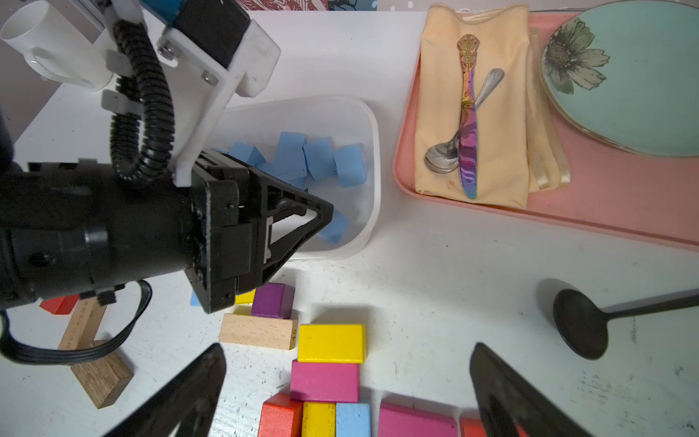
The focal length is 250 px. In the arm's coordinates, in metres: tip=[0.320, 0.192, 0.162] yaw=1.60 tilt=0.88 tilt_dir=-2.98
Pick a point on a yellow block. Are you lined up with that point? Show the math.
Yellow block: pixel (328, 343)
Going straight down, the gripper lands at: (372, 342)
Error right in the image ~ -0.036 m
Error up in the image ~ -0.001 m
Image right, in the arm's axes = (cos(yaw), sin(yaw)) = (cos(1.60), sin(1.60)) = (-0.029, 1.000)
Image up, in the arm's axes = (-sin(yaw), cos(yaw)) = (-1.000, -0.029)
Move = error right * image right + error up * image up = -0.036 * (-0.029, 1.000) + (-0.001) * (-1.000, -0.029) = (0.002, -0.036) m
Goal = tip + move = (0.320, 0.192) + (0.002, -0.036) = (0.322, 0.156) m
Distance to move = sqrt(0.002**2 + (-0.036)**2) = 0.036 m
Lined up (within 0.02 m)? 0.036 >= 0.02, so no
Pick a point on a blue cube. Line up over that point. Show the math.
Blue cube: pixel (319, 149)
Going straight down, the gripper lands at: (372, 342)
Error right in the image ~ -0.054 m
Error up in the image ~ 0.185 m
Image right, in the arm's axes = (cos(yaw), sin(yaw)) = (cos(1.60), sin(1.60)) = (-0.029, 1.000)
Image up, in the arm's axes = (-sin(yaw), cos(yaw)) = (-1.000, -0.029)
Move = error right * image right + error up * image up = -0.054 * (-0.029, 1.000) + 0.185 * (-1.000, -0.029) = (-0.183, -0.059) m
Goal = tip + move = (0.320, 0.192) + (-0.183, -0.059) = (0.137, 0.133) m
Distance to move = sqrt((-0.183)**2 + (-0.059)**2) = 0.192 m
Already lined up (within 0.02 m)? 0.192 >= 0.02, so no
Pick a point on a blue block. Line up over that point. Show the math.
Blue block: pixel (348, 155)
Going straight down, the gripper lands at: (372, 342)
Error right in the image ~ -0.020 m
Error up in the image ~ 0.174 m
Image right, in the arm's axes = (cos(yaw), sin(yaw)) = (cos(1.60), sin(1.60)) = (-0.029, 1.000)
Image up, in the arm's axes = (-sin(yaw), cos(yaw)) = (-1.000, -0.029)
Move = error right * image right + error up * image up = -0.020 * (-0.029, 1.000) + 0.174 * (-1.000, -0.029) = (-0.173, -0.025) m
Goal = tip + move = (0.320, 0.192) + (-0.173, -0.025) = (0.147, 0.167) m
Distance to move = sqrt((-0.173)**2 + (-0.025)**2) = 0.175 m
Already lined up (within 0.02 m)? 0.175 >= 0.02, so no
